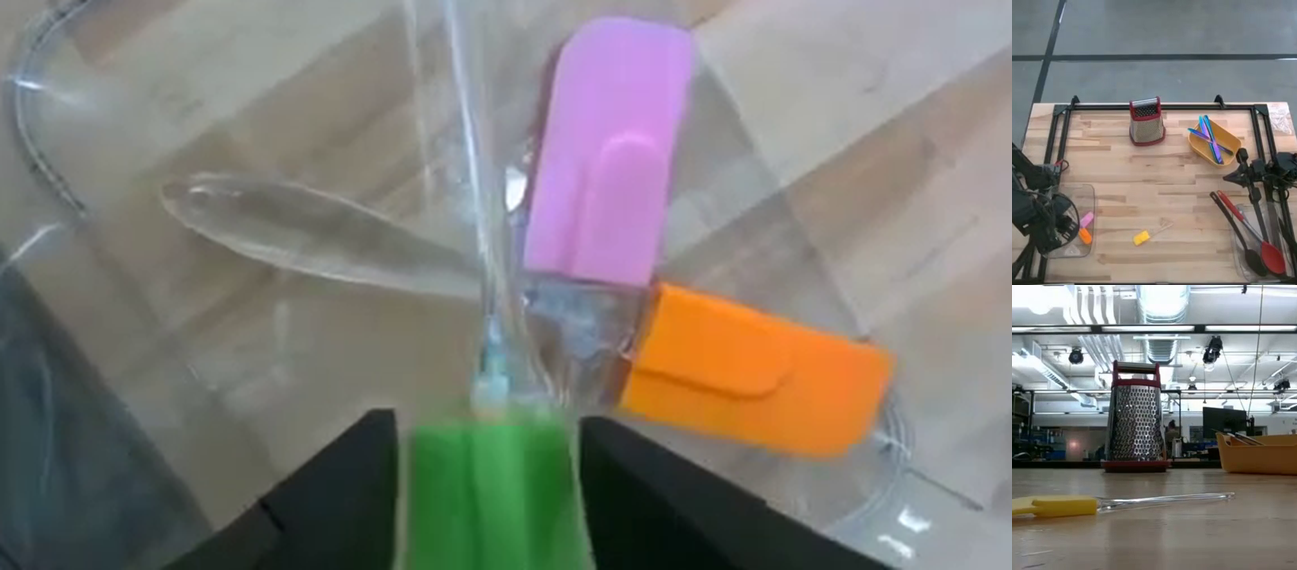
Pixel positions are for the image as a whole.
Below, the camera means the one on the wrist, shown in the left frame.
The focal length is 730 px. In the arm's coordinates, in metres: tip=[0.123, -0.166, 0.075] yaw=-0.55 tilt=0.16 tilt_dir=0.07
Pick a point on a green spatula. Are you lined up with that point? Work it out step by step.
Green spatula: pixel (496, 546)
Spot straight below the gripper: (489, 441)
Gap right in the image ≈ -0.001 m
Gap up in the image ≈ -0.011 m
Image right, in the arm's axes = (cos(yaw), sin(yaw)) = (cos(-0.55), sin(-0.55)) = (0.853, -0.523)
Image up, in the arm's axes = (-sin(yaw), cos(yaw)) = (0.523, 0.853)
Move = gap right * image right + gap up * image up = -0.001 * (0.853, -0.523) + (-0.011) * (0.523, 0.853) = (-0.007, -0.009) m
Goal = tip + move = (0.123, -0.166) + (-0.007, -0.009) = (0.116, -0.175) m
Distance to move = sqrt((-0.007)^2 + (-0.009)^2) = 0.011 m
Lined up (within 0.02 m)? 0.011 < 0.02, so yes
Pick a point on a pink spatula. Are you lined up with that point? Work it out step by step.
Pink spatula: pixel (608, 151)
Spot straight below the gripper: (489, 441)
Gap right in the image ≈ 0.043 m
Gap up in the image ≈ 0.039 m
Image right, in the arm's axes = (cos(yaw), sin(yaw)) = (cos(-0.55), sin(-0.55)) = (0.853, -0.523)
Image up, in the arm's axes = (-sin(yaw), cos(yaw)) = (0.523, 0.853)
Move = gap right * image right + gap up * image up = 0.043 * (0.853, -0.523) + 0.039 * (0.523, 0.853) = (0.057, 0.011) m
Goal = tip + move = (0.123, -0.166) + (0.057, 0.011) = (0.180, -0.155) m
Distance to move = sqrt(0.057^2 + 0.011^2) = 0.058 m
Lined up (within 0.02 m)? 0.058 >= 0.02, so no
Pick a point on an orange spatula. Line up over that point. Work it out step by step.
Orange spatula: pixel (756, 363)
Spot straight below the gripper: (489, 441)
Gap right in the image ≈ 0.081 m
Gap up in the image ≈ -0.011 m (measured parallel to the ground, though from here the point appears above the landing spot)
Image right, in the arm's axes = (cos(yaw), sin(yaw)) = (cos(-0.55), sin(-0.55)) = (0.853, -0.523)
Image up, in the arm's axes = (-sin(yaw), cos(yaw)) = (0.523, 0.853)
Move = gap right * image right + gap up * image up = 0.081 * (0.853, -0.523) + (-0.011) * (0.523, 0.853) = (0.063, -0.052) m
Goal = tip + move = (0.123, -0.166) + (0.063, -0.052) = (0.186, -0.218) m
Distance to move = sqrt(0.063^2 + (-0.052)^2) = 0.082 m
Lined up already (within 0.02 m)? 0.082 >= 0.02, so no
